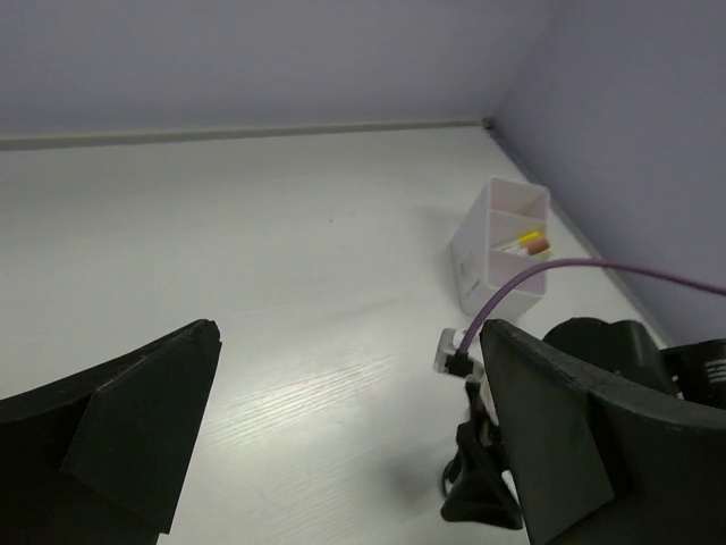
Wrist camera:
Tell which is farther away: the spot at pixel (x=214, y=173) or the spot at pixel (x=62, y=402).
spot at pixel (x=214, y=173)
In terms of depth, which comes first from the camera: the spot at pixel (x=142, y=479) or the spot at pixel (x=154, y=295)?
spot at pixel (x=142, y=479)
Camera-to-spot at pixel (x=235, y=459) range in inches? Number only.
16.8
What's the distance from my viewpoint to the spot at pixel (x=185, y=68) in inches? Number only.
24.7
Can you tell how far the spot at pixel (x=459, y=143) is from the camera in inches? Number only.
35.1
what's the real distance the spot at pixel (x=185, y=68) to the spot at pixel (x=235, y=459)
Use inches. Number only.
20.9
